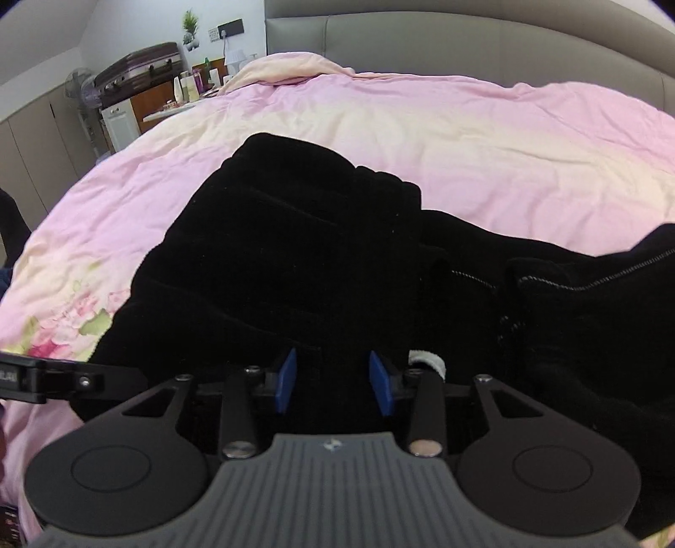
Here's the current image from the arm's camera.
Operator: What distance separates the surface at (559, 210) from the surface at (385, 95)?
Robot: Around 20.1 in.
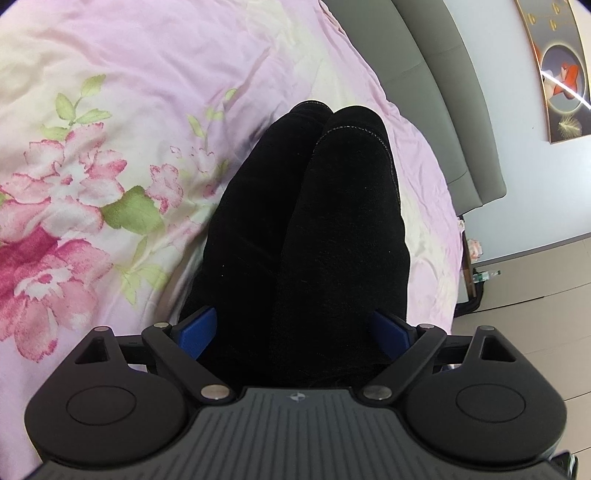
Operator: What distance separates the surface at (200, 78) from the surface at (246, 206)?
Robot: Around 5.9 in.
